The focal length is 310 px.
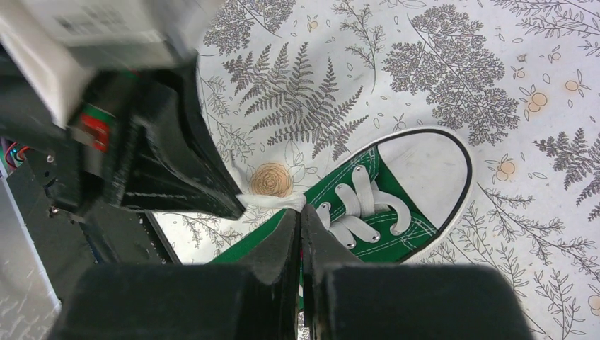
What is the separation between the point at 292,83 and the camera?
0.952ft

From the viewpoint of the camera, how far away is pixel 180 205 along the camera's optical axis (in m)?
0.202

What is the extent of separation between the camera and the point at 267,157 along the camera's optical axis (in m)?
0.284

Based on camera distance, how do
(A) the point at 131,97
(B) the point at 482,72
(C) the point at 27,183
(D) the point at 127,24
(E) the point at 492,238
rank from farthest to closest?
(C) the point at 27,183
(B) the point at 482,72
(E) the point at 492,238
(A) the point at 131,97
(D) the point at 127,24

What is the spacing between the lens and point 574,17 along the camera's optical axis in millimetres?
241

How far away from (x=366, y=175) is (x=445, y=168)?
2.08 inches

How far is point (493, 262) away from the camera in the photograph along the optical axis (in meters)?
0.226

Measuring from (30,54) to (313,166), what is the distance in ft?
0.673

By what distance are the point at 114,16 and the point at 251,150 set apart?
20.8 cm

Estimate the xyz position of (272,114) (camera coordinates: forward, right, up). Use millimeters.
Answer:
(290, -28, 56)

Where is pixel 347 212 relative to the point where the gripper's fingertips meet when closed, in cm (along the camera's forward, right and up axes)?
(5.6, 3.1, -0.8)

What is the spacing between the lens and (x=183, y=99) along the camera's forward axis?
14.8 centimetres

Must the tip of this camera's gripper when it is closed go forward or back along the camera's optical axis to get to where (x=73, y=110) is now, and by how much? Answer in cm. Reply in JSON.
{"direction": "back", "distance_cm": 4.0}

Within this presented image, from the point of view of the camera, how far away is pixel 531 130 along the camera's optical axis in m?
0.235

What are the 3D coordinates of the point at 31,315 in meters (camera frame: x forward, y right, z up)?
(0.314, -0.281, -0.147)

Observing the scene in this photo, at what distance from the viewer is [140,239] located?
0.301 m

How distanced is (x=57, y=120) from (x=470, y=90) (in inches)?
10.69

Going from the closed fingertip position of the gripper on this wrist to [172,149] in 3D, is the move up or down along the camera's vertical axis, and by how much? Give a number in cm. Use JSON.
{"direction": "up", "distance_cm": 3.0}

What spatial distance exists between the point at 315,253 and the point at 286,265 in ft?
0.038

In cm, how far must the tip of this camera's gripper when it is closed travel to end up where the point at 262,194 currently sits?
13.4

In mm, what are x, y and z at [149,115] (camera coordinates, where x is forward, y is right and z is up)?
(121, -61, 23)

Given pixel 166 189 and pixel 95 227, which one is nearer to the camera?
pixel 166 189

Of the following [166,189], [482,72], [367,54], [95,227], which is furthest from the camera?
[95,227]

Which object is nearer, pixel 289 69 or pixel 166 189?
pixel 166 189

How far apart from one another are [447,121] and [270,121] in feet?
0.507

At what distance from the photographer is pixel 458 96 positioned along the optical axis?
25.2cm

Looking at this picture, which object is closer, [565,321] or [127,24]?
[127,24]
